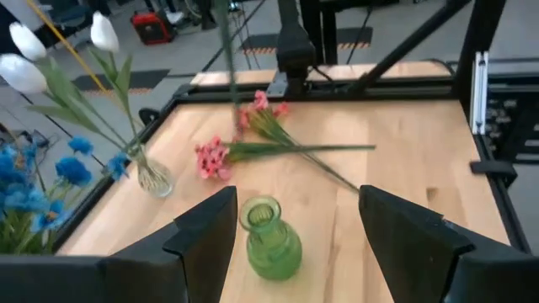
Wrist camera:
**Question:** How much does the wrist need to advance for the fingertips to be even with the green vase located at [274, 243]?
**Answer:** 18.2 cm

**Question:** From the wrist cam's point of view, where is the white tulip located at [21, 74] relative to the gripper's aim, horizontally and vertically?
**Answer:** left by 28.4 cm / up by 3.7 cm

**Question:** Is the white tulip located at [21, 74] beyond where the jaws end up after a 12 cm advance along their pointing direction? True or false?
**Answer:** true

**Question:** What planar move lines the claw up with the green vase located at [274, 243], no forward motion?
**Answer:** left by 0.8 cm / down by 16.3 cm

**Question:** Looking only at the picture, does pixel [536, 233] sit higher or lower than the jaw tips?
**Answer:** lower

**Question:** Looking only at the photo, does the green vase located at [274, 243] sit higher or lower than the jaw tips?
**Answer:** lower

